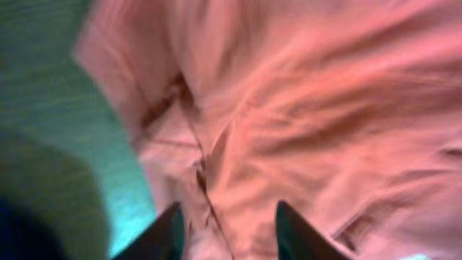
In my own camera frame, to point at the cloth at [287, 97] I have to go up.
The approach depth from the fingertips to the cloth at [287, 97] is about 0.058 m.
